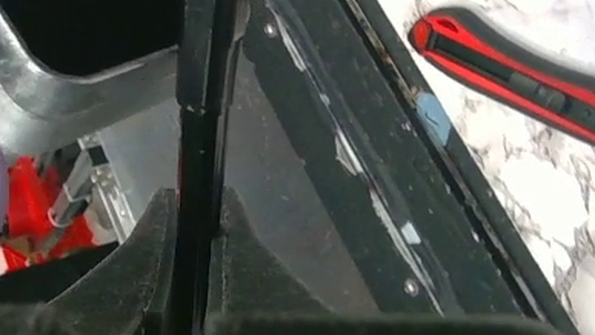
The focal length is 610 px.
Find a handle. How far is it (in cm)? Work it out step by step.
Pixel: (578, 103)
Opposite edges: (510, 105), (537, 54)
Apparent size = sqrt((537 - 510)^2 + (105 - 54)^2) = 58 px
Physical size: about 3.3 cm
Distance = focal length * physical size / apparent size = 610 * 3.3 / 58 = 34.7 cm
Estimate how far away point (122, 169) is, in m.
0.861
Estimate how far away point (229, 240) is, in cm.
10.4
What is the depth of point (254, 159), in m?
0.593
